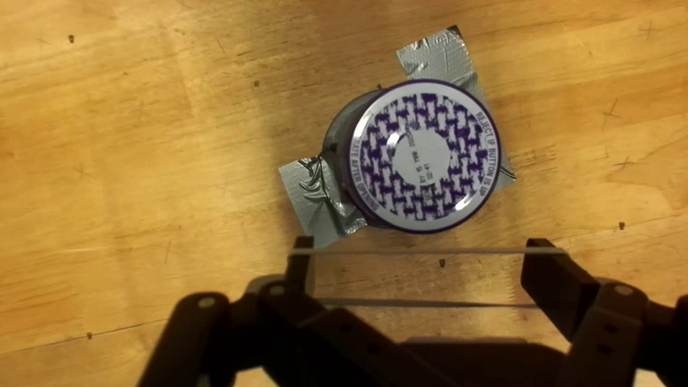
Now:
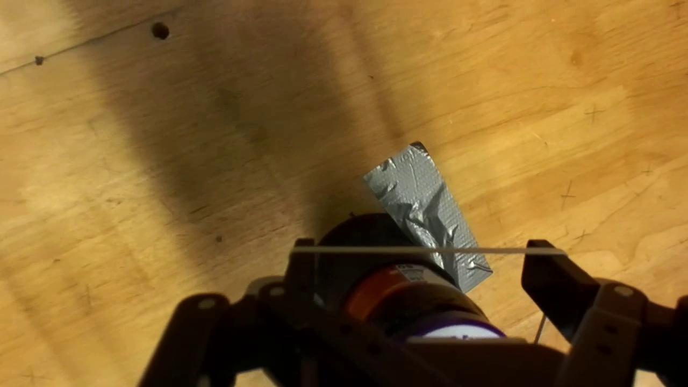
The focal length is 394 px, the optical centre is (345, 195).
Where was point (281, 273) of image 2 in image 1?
[304, 130]
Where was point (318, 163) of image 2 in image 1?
[356, 31]
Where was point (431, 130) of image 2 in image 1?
[470, 18]
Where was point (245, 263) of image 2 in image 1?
[274, 112]
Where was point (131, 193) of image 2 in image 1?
[194, 27]
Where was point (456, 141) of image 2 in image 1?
[493, 33]
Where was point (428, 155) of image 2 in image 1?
[462, 42]
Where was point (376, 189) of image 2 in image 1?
[406, 66]
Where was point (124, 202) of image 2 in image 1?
[187, 34]
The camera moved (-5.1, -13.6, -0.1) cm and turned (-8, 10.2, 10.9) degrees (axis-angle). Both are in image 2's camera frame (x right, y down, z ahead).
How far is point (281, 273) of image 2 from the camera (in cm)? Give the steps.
Same point in image 1: (304, 130)
Lens distortion: small
Corrected for the turn = (304, 130) rotated by (8, -10.2, -10.9) degrees = (211, 85)
Disparity in y = 85 − 273 = -188 px
Pixels from centre = 85 − 195 = -110 px
Depth = (focal length × move down − pixels from centre × move ahead) ÷ disparity = (394 × (-13.6) − (-110) × (-0.1)) ÷ (-188) = (-5358.4 − 11) ÷ (-188) = -5369.4 ÷ (-188) = 28.6 cm
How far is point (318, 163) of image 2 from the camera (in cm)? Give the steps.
Same point in image 1: (356, 31)
Lens distortion: small
Corrected for the turn = (356, 31) rotated by (8, -10.2, -10.9) degrees = (244, -34)
Disparity in y = -34 − 163 = -197 px
Pixels from centre = -34 − 195 = -229 px
Depth = (focal length × move down − pixels from centre × move ahead) ÷ disparity = (394 × (-13.6) − (-229) × (-0.1)) ÷ (-197) = (-5358.4 − 22.9) ÷ (-197) = -5381.3 ÷ (-197) = 27.3 cm
